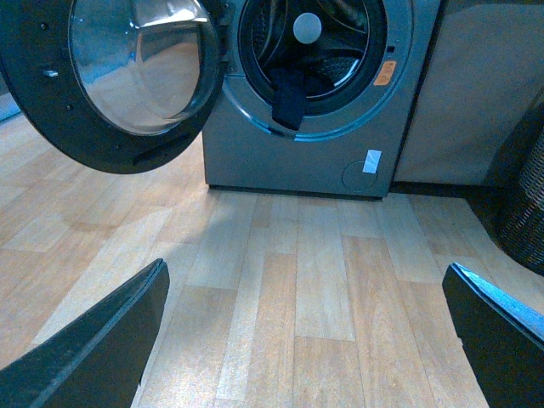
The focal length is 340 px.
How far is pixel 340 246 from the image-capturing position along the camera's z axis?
1000 mm

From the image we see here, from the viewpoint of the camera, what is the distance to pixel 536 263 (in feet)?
3.047

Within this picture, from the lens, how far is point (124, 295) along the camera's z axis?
8.3 cm

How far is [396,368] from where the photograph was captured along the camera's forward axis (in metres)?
0.677

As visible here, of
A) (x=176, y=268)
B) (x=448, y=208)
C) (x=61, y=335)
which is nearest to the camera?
(x=61, y=335)

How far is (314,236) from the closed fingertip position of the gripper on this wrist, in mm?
936

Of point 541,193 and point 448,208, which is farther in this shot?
point 448,208

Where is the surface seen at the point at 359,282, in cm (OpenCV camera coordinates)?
(22.7, 19.2, 88.1)

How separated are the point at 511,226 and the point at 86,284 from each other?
1.175 m

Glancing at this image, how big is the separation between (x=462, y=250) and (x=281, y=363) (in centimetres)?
67.0

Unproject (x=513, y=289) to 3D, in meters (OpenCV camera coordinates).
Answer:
(0.636, 0.212, 0.882)

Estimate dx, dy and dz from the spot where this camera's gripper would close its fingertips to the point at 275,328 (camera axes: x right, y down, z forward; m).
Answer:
(-0.001, 0.245, 0.644)

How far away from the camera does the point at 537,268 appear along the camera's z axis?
0.934m

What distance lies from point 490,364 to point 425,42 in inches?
38.42

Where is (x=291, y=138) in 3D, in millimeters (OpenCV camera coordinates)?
(60, -216, 1051)

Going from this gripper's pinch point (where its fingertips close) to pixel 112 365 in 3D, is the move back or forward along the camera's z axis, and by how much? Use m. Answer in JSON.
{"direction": "back", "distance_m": 0.028}

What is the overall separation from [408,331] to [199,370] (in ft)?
1.515

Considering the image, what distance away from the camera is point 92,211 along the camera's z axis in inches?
42.03

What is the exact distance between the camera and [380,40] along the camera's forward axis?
35.01 inches

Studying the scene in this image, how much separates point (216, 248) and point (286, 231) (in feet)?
0.722

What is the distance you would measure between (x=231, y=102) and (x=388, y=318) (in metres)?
0.718

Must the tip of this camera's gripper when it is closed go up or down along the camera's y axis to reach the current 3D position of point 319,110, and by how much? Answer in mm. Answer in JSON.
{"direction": "up", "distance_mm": 310}

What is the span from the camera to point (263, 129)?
104.1 centimetres

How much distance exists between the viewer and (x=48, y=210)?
1.058 meters

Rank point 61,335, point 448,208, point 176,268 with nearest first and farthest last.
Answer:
point 61,335, point 176,268, point 448,208

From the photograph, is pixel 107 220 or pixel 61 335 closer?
pixel 61 335

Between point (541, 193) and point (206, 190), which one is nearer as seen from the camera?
point (541, 193)
